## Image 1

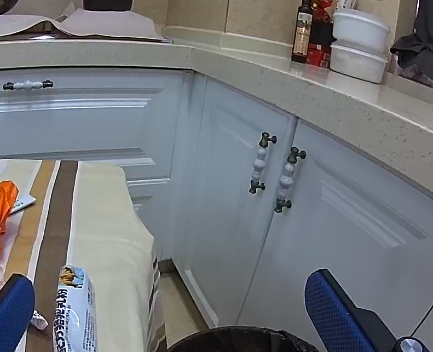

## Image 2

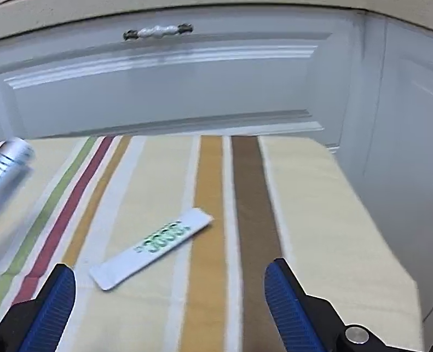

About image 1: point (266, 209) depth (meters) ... 0.631
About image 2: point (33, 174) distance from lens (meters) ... 0.300
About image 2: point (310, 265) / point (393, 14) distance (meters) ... 0.502
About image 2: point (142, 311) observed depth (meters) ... 0.176
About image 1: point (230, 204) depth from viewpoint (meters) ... 0.747
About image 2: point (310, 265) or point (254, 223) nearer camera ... point (310, 265)
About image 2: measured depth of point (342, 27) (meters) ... 0.589
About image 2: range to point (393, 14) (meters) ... 0.479
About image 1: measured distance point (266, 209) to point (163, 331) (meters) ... 0.295
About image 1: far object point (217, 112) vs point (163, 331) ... point (217, 112)
